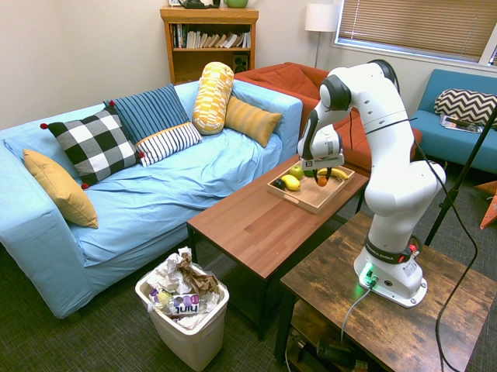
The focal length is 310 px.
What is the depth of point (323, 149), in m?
1.236
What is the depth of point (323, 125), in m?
1.113
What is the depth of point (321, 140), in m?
1.238
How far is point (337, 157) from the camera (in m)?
1.410
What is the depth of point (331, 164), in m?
1.431
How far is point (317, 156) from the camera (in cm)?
124.6
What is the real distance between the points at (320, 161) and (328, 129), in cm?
19.9
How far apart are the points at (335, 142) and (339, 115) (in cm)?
18.5
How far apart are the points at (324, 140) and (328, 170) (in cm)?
26.2
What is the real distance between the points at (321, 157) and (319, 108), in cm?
22.7
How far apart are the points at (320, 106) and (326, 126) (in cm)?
7.6
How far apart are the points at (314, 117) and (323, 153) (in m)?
0.183
